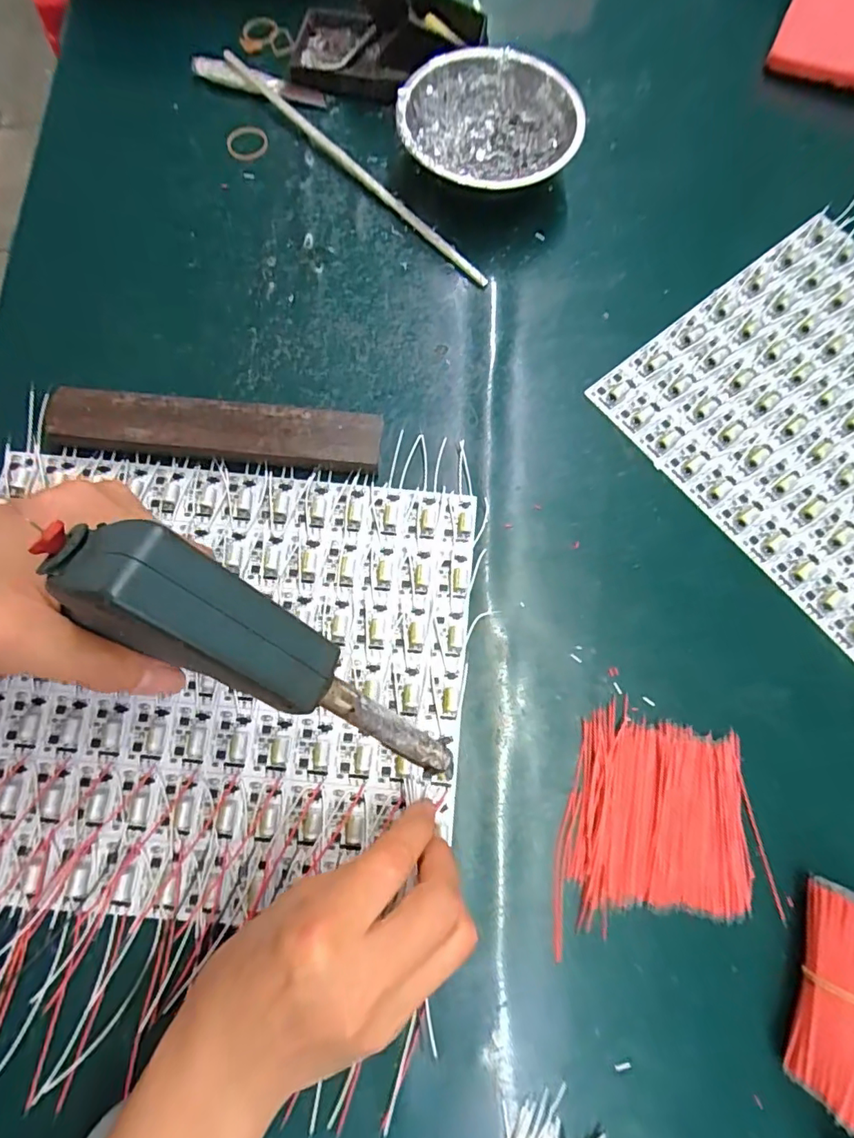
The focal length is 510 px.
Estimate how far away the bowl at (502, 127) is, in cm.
37.1
